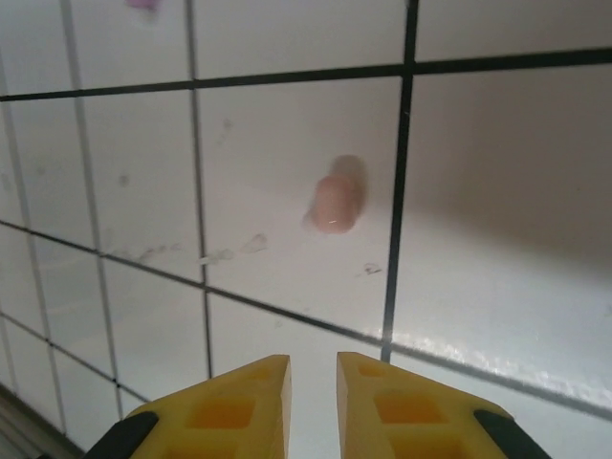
Taking depth into account, the point at column 118, row 392 and the point at column 449, row 391 are 11.0 inches apart.
Taking depth into account, the point at column 437, row 406 and the point at column 579, row 430 are 3.4 inches apart.
Taking depth into account, the point at column 319, row 392 and the point at column 270, row 19 are 6.2 inches apart.
As for the point at column 567, row 358 and the point at column 437, row 406, the farther away is the point at column 567, row 358.
The point at column 449, row 391 is at a depth of 2.7 inches.
Checking the point at column 319, row 392 against the point at column 270, row 19, the one with less depth is the point at column 270, row 19.
Out of the point at column 118, row 392 and the point at column 579, row 430, the one further from the camera is the point at column 118, row 392.
